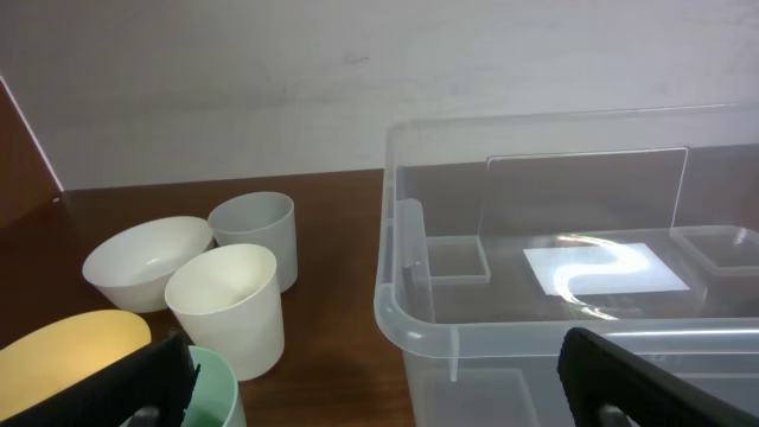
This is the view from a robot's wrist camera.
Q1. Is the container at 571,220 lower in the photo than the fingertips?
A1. no

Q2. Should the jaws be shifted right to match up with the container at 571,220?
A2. yes

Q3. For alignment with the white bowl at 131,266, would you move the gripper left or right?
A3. left

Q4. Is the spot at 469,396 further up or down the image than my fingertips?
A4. down

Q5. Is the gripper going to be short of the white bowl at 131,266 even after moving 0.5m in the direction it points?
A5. no

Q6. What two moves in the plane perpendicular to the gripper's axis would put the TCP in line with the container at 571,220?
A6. right 20cm and down 11cm

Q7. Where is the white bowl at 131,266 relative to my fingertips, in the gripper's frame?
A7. left 26cm, down 15cm and forward 26cm

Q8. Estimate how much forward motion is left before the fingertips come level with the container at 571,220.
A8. 29cm

